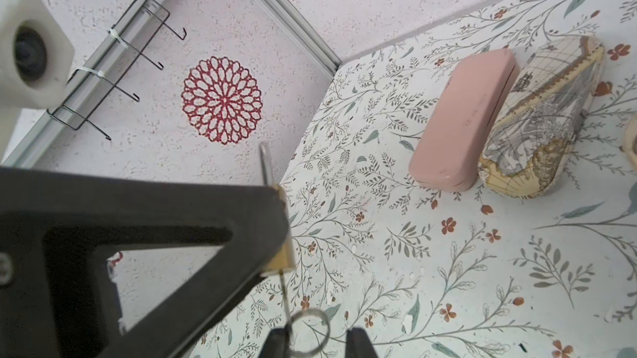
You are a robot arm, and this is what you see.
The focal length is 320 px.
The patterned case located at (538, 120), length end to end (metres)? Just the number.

0.158

